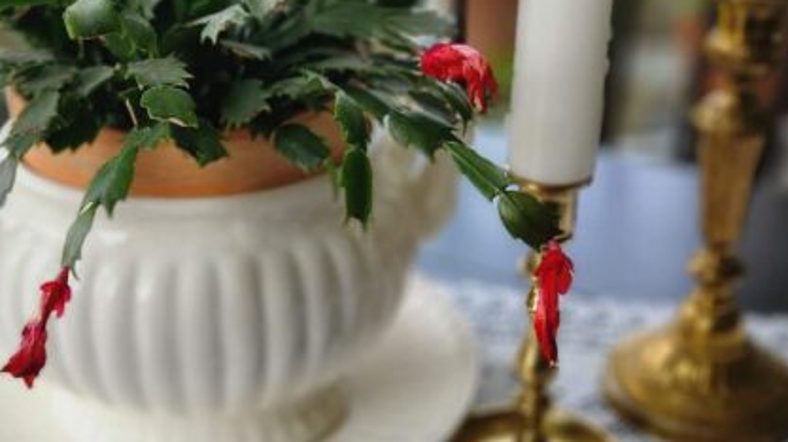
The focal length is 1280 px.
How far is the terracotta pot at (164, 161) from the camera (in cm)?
54.7
